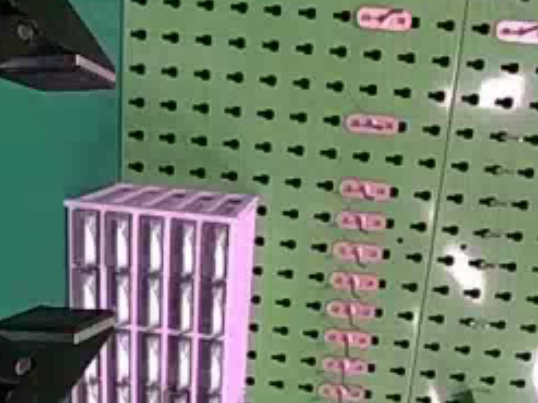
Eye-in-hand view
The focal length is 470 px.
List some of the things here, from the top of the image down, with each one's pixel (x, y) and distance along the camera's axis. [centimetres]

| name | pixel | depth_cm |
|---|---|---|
| pink pegboard hook | [373, 18] | 67.0 |
| pink pegboard hook | [358, 123] | 70.5 |
| pink pegboard hook | [349, 188] | 72.5 |
| pink pegboard hook | [356, 221] | 73.3 |
| pink pegboard hook | [345, 251] | 74.5 |
| pink pegboard hook | [347, 282] | 75.3 |
| pink pegboard hook | [356, 310] | 76.1 |
| pink pegboard hook | [336, 336] | 77.1 |
| pink pegboard hook | [332, 364] | 78.1 |
| pink pegboard hook | [351, 393] | 78.9 |

